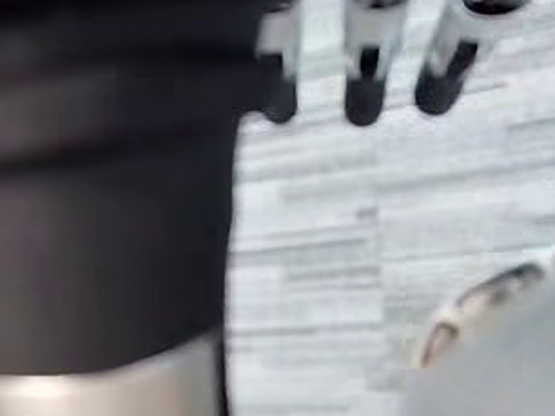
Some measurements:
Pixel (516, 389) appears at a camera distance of 14 centimeters.
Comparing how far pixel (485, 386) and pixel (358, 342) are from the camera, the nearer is pixel (485, 386).
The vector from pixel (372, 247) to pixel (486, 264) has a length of 12 centimeters.
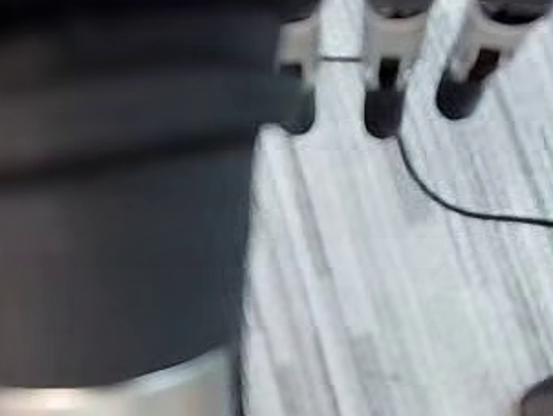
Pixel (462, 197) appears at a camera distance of 55 centimeters.
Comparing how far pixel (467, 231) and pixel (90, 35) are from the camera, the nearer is pixel (90, 35).
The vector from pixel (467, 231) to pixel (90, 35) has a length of 54 centimeters.
